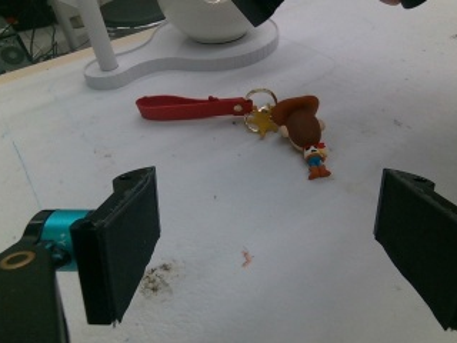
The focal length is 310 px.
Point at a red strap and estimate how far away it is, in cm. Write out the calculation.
Pixel: (162, 107)
Endpoints: (139, 107), (252, 107)
Apparent size = 252 - 139 = 113 px
Actual size ≈ 10.4 cm
Distance from the camera = focal length · actual size / apparent size = 310 · 10.4 / 113 = 28.5 cm
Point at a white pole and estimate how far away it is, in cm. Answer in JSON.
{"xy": [90, 15], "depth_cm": 30.8}
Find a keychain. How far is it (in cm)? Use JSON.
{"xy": [286, 117], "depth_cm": 25.6}
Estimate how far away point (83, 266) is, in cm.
6.8
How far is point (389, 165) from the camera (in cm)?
24.1
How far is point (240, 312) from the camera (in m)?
0.167
